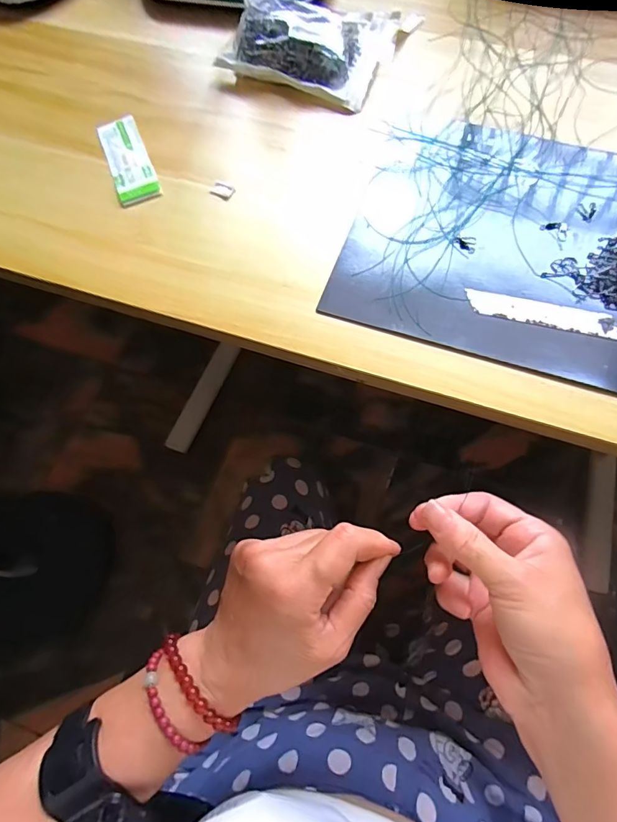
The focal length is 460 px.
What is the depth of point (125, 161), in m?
0.357
